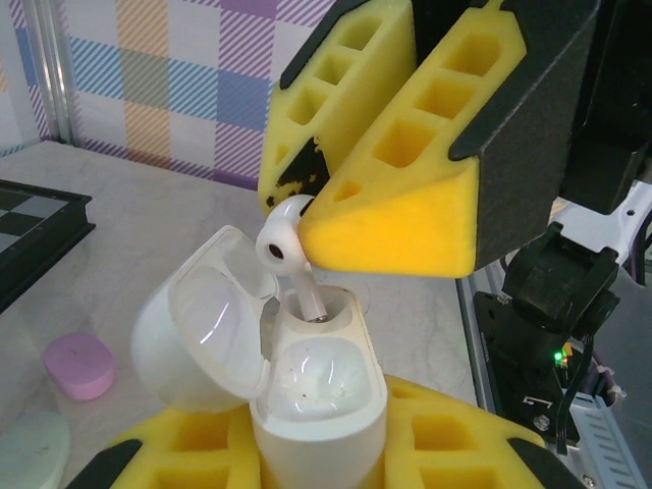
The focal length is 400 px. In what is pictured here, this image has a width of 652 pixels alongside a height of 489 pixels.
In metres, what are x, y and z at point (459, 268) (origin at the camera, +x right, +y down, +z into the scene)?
(0.031, 0.005, 0.088)

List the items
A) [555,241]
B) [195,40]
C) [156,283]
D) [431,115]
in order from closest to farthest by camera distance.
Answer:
[431,115] < [555,241] < [156,283] < [195,40]

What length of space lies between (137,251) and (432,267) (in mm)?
462

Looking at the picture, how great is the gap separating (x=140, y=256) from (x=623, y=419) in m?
0.545

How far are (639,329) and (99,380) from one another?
2.077 ft

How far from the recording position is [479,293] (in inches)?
20.27

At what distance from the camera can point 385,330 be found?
441 mm

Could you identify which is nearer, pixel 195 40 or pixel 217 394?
pixel 217 394

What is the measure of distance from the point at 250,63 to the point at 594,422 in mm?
656

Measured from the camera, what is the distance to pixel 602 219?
0.335 m

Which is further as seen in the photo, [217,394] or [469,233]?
[469,233]

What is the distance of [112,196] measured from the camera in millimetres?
575

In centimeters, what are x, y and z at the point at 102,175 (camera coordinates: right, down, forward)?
(-34.0, -10.9, 62.0)

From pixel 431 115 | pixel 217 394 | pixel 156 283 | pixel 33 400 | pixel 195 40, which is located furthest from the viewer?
pixel 195 40

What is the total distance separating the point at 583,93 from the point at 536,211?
0.031m

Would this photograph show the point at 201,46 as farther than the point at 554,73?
Yes

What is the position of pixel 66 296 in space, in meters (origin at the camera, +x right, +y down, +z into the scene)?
(-0.255, 0.051, 0.398)

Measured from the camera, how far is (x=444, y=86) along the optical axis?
0.080m

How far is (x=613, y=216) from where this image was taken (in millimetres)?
332

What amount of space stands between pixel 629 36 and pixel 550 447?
37.1 cm

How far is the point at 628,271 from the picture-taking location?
64.4cm

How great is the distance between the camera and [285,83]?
0.351 feet

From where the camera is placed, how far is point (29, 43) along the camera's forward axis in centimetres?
65.2
